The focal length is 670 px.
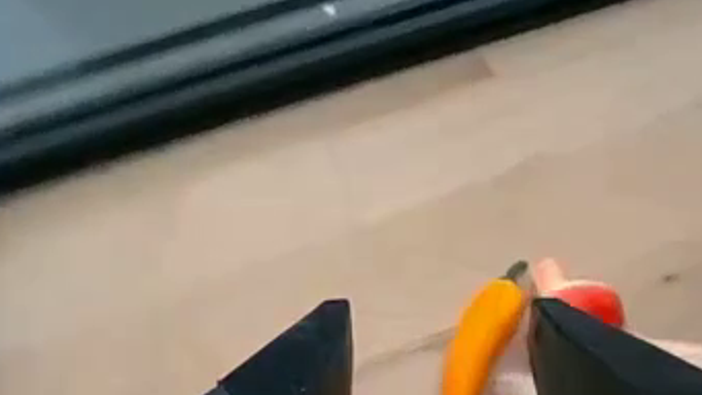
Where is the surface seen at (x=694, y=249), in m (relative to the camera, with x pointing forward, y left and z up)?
(0.214, -0.113, -0.017)

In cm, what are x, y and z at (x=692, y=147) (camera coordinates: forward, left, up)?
(23.8, -12.5, 1.8)

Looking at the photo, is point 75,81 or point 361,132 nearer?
point 361,132

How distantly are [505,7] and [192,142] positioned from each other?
136 millimetres

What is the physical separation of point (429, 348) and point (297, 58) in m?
0.124

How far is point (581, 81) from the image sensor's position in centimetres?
26.4

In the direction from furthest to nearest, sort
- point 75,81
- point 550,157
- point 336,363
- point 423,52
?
point 75,81 → point 423,52 → point 550,157 → point 336,363

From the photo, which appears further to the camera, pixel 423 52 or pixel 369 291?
pixel 423 52

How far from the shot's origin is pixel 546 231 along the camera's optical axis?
0.739 feet

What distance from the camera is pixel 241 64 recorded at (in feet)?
0.874

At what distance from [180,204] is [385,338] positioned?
0.095 m

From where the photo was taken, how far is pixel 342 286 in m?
0.222

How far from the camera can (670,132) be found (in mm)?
243

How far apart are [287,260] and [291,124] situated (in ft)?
0.205

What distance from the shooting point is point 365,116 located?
266 mm

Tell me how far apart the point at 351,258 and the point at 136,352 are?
0.076 meters

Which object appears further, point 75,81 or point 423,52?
point 75,81

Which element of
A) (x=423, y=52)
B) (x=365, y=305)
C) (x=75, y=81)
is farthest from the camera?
(x=75, y=81)

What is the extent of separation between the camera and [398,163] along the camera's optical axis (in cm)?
25.0

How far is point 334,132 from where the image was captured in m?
0.263

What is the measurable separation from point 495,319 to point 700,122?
0.120 metres

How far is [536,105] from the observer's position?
0.259m

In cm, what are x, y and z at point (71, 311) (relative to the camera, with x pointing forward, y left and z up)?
(22.9, 9.5, -3.9)
